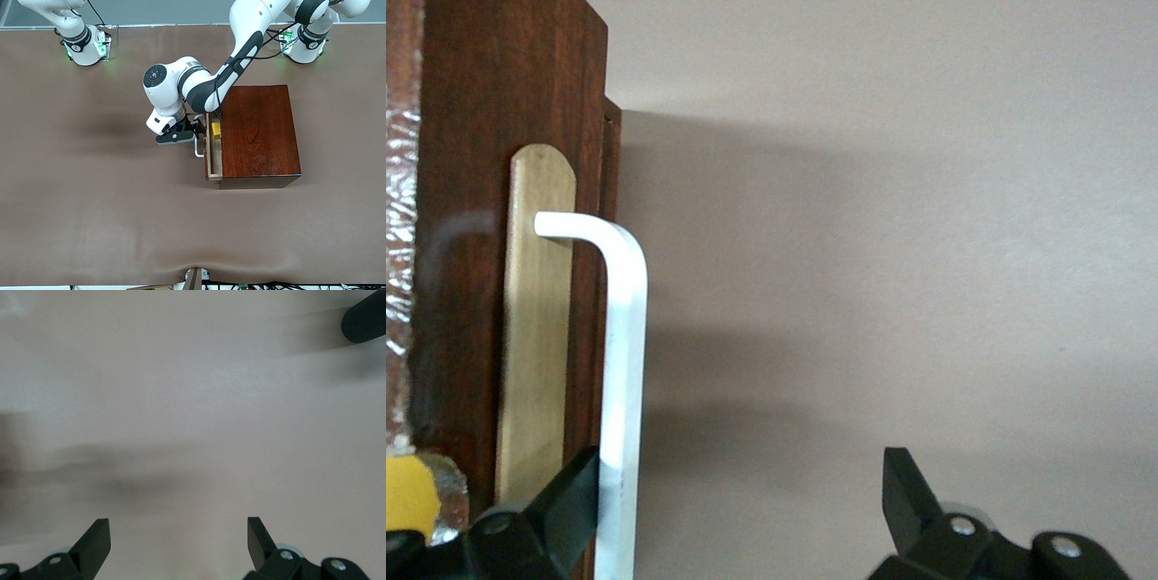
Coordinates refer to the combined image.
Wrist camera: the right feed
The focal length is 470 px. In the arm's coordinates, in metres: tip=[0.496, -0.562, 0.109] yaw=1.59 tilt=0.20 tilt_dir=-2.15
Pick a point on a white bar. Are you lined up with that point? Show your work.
White bar: at (623, 399)
Going straight down, the gripper lands at: (791, 402)
Gap right in the picture ≈ -0.029 m
Gap up in the picture ≈ 0.032 m
Picture right, in the arm's axes = (cos(yaw), sin(yaw)) = (cos(1.59), sin(1.59)) = (-0.019, 1.000)
Picture up, in the arm's axes = (-sin(yaw), cos(yaw)) = (-1.000, -0.019)
Move = gap right × picture right + gap up × picture up = -0.029 × (-0.019, 1.000) + 0.032 × (-1.000, -0.019) = (-0.031, -0.030) m
Goal = tip + move = (0.496, -0.562) + (-0.031, -0.030) = (0.465, -0.592) m
Length of the move = √((-0.031)² + (-0.030)²) = 0.043 m
Lined up (within 0.02 m)? 0.043 ≥ 0.02, so no
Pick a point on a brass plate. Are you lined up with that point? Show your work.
Brass plate: at (536, 327)
Going straight down, the gripper lands at: (791, 402)
Gap right in the picture ≈ -0.061 m
Gap up in the picture ≈ 0.053 m
Picture right, in the arm's axes = (cos(yaw), sin(yaw)) = (cos(1.59), sin(1.59)) = (-0.019, 1.000)
Picture up, in the arm's axes = (-sin(yaw), cos(yaw)) = (-1.000, -0.019)
Move = gap right × picture right + gap up × picture up = -0.061 × (-0.019, 1.000) + 0.053 × (-1.000, -0.019) = (-0.052, -0.062) m
Goal = tip + move = (0.496, -0.562) + (-0.052, -0.062) = (0.444, -0.624) m
Length of the move = √((-0.052)² + (-0.062)²) = 0.081 m
Lined up (within 0.02 m)? 0.081 ≥ 0.02, so no
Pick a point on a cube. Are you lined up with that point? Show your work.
Cube: at (409, 494)
Going straight down, the gripper lands at: (791, 402)
Gap right in the picture ≈ -0.080 m
Gap up in the picture ≈ 0.011 m (as if seen from straight overhead; perspective puts the point's pixel below the landing spot)
Picture right, in the arm's axes = (cos(yaw), sin(yaw)) = (cos(1.59), sin(1.59)) = (-0.019, 1.000)
Picture up, in the arm's axes = (-sin(yaw), cos(yaw)) = (-1.000, -0.019)
Move = gap right × picture right + gap up × picture up = -0.080 × (-0.019, 1.000) + 0.011 × (-1.000, -0.019) = (-0.009, -0.080) m
Goal = tip + move = (0.496, -0.562) + (-0.009, -0.080) = (0.487, -0.642) m
Length of the move = √((-0.009)² + (-0.080)²) = 0.081 m
Lined up (within 0.02 m)? 0.081 ≥ 0.02, so no
